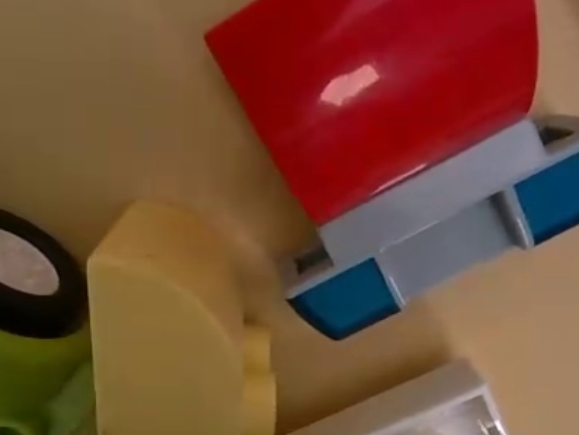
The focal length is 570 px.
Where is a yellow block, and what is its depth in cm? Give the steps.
Position in the image: (166, 415)
Opposite edges: (97, 391), (274, 379)
Span in the image = √((274 − 97)² + (391 − 379)²) = 177 px
Actual span ≈ 2.4 cm
Depth = focal length × actual span ÷ span in the image = 570 × 2.4 ÷ 177 = 7.7 cm
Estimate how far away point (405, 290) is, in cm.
8.7
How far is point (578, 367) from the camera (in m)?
0.104
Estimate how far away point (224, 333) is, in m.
0.071
